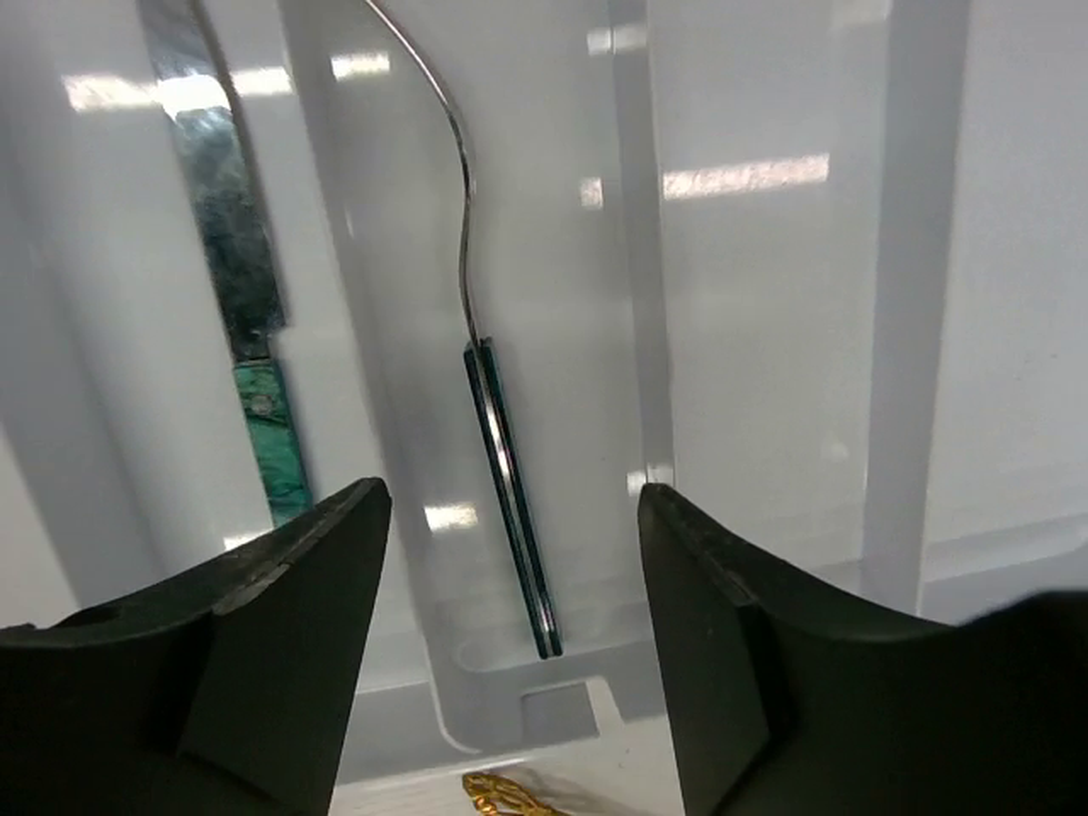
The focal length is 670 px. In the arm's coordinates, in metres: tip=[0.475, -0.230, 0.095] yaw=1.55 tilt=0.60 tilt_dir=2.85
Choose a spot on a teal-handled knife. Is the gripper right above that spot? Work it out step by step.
Teal-handled knife: pixel (252, 368)
Going straight down, the gripper lands at: (487, 423)
Gap right in the image ≈ -0.066 m
Gap up in the image ≈ 0.019 m
Image right, in the arm's axes = (cos(yaw), sin(yaw)) = (cos(1.55), sin(1.55)) = (0.021, 1.000)
Image up, in the arm's axes = (-sin(yaw), cos(yaw)) = (-1.000, 0.021)
Move = gap right × image right + gap up × image up = -0.066 × (0.021, 1.000) + 0.019 × (-1.000, 0.021) = (-0.020, -0.066) m
New position = tip + move = (0.475, -0.230) + (-0.020, -0.066) = (0.455, -0.296) m
Length of the move = √((-0.020)² + (-0.066)²) = 0.069 m
Lined up (within 0.02 m)? 0.069 ≥ 0.02, so no
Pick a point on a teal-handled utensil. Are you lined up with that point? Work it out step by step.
Teal-handled utensil: pixel (507, 493)
Going straight down, the gripper lands at: (487, 423)
Gap right in the image ≈ 0.005 m
Gap up in the image ≈ -0.024 m
Image right, in the arm's axes = (cos(yaw), sin(yaw)) = (cos(1.55), sin(1.55)) = (0.021, 1.000)
Image up, in the arm's axes = (-sin(yaw), cos(yaw)) = (-1.000, 0.021)
Move = gap right × image right + gap up × image up = 0.005 × (0.021, 1.000) + (-0.024) × (-1.000, 0.021) = (0.024, 0.004) m
New position = tip + move = (0.475, -0.230) + (0.024, 0.004) = (0.499, -0.226) m
Length of the move = √(0.024² + 0.004²) = 0.024 m
Lined up (within 0.02 m)? 0.024 ≥ 0.02, so no
